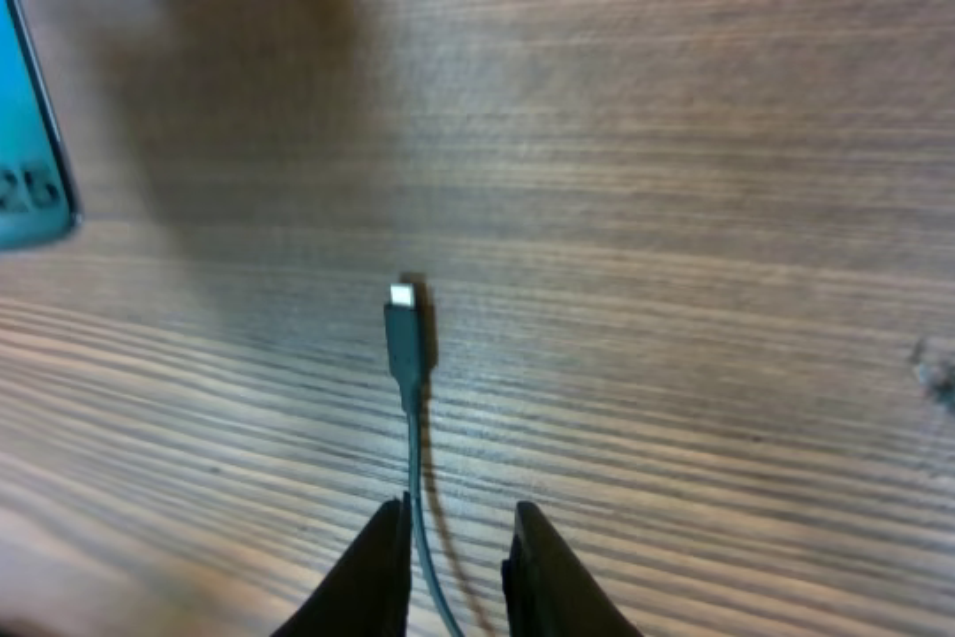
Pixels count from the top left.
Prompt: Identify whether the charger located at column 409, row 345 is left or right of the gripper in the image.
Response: Pretty sure it's left.

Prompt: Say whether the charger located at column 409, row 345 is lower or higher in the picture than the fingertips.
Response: The charger located at column 409, row 345 is higher in the picture.

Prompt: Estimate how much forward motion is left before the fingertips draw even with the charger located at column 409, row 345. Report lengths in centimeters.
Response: Still 7.9cm.

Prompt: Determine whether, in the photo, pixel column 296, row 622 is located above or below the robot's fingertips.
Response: In the photo, pixel column 296, row 622 is below the robot's fingertips.

